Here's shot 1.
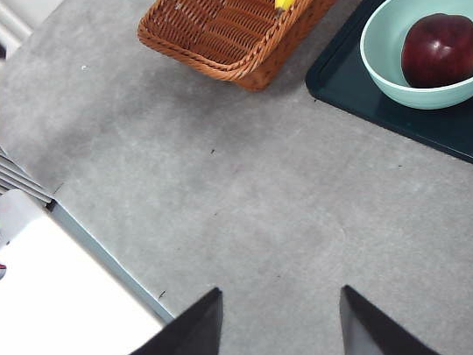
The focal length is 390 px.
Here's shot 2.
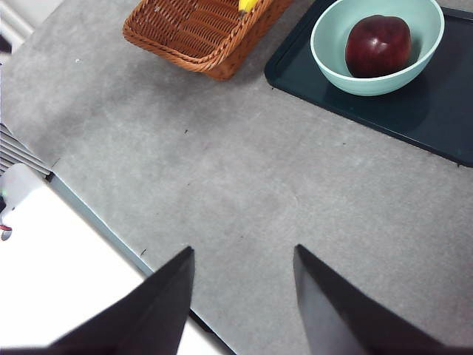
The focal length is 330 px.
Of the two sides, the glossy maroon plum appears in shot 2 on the right.
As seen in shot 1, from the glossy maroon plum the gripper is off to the left.
